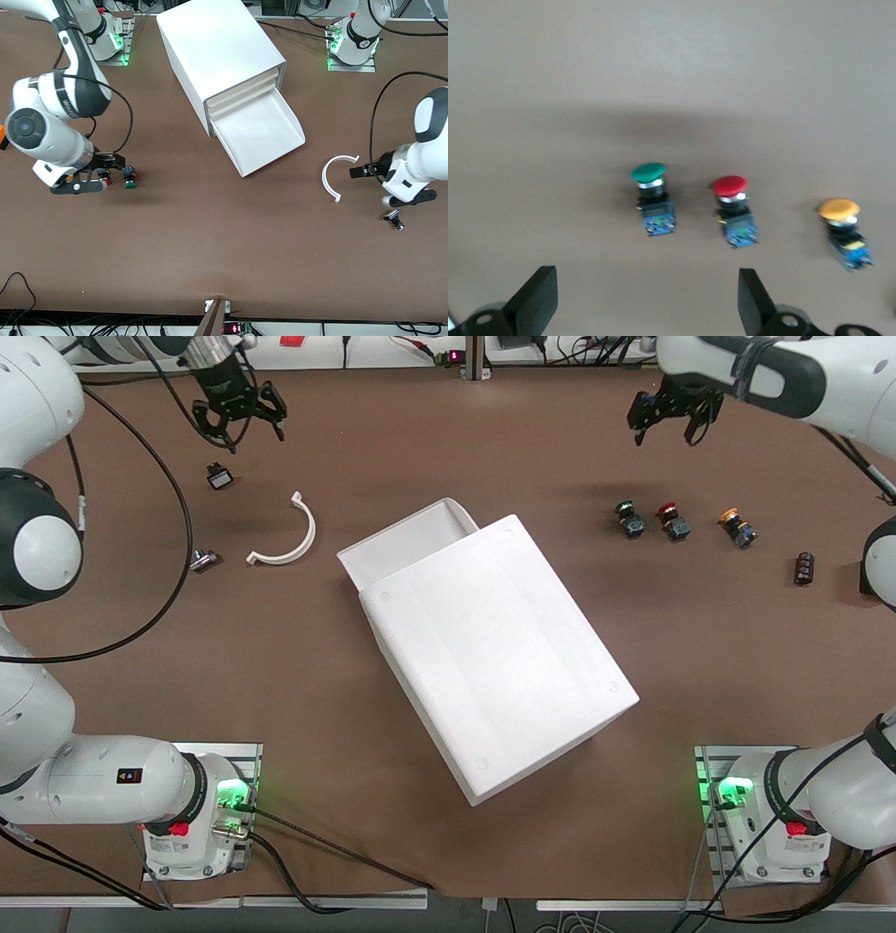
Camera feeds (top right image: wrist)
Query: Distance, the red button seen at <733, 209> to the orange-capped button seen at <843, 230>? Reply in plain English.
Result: roughly 0.131 m
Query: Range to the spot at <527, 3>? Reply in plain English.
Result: The spot at <527, 3> sits about 0.314 m away.
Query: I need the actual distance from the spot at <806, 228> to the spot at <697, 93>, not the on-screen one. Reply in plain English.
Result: They're about 0.213 m apart.
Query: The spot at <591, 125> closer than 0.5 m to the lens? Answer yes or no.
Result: yes
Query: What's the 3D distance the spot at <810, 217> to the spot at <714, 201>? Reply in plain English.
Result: Approximately 0.121 m.
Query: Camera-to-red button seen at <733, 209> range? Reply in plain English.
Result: 0.349 m from the camera.
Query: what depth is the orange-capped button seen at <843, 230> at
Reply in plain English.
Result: 0.357 m or so.
